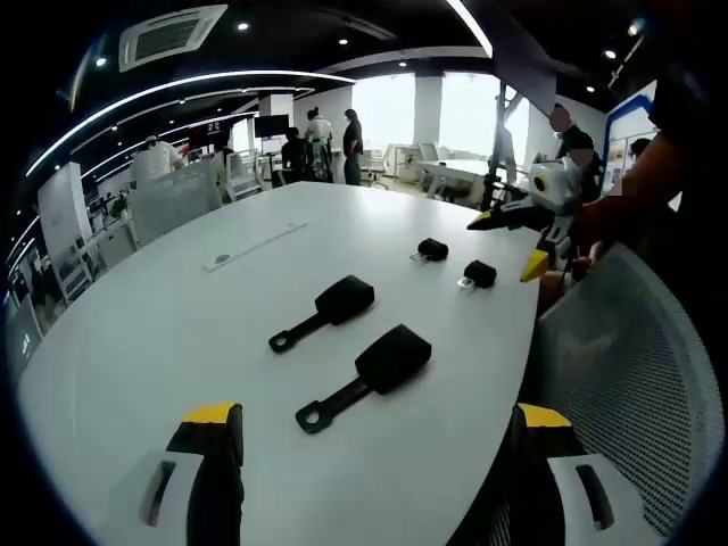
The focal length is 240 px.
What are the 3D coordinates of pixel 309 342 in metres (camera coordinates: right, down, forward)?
(-0.079, 0.065, 0.281)

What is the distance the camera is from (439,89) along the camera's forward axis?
330.3 cm

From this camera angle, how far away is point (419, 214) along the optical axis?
0.66 meters

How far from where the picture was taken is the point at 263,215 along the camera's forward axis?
675mm

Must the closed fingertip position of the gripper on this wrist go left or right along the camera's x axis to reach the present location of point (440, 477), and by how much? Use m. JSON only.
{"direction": "right", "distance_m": 0.053}

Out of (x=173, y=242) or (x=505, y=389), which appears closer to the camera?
(x=505, y=389)

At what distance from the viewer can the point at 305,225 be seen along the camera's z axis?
0.58 m

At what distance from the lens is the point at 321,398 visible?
222 mm

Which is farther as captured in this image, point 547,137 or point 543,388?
point 547,137

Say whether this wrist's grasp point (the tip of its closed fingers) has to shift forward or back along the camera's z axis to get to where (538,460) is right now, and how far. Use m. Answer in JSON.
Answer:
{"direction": "back", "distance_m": 0.065}

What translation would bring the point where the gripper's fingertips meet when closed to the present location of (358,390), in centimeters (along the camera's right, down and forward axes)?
(-2.0, 4.2, 11.1)

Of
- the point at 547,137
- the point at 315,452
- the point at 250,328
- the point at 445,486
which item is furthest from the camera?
the point at 547,137

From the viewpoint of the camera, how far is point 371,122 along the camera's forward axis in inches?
169.53

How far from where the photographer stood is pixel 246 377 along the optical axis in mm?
234

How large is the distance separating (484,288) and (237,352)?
38.0 cm

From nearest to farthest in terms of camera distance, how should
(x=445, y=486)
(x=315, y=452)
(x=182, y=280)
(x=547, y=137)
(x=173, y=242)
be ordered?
(x=445, y=486) < (x=315, y=452) < (x=182, y=280) < (x=173, y=242) < (x=547, y=137)

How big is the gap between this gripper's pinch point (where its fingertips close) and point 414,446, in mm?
111

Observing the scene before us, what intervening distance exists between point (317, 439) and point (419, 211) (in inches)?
25.44

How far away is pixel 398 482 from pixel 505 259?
0.45 m

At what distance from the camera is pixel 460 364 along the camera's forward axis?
256 mm

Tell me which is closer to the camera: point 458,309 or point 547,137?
point 458,309

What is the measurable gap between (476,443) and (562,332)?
0.617 feet

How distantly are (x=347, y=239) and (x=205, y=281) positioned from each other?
30.9cm

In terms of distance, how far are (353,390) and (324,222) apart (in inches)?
18.73

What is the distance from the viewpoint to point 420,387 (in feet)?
0.77

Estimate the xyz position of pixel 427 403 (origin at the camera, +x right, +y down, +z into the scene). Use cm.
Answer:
(5.2, 11.3, 21.9)

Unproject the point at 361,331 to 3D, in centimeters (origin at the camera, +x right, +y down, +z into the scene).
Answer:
(-1.7, 5.2, 29.8)
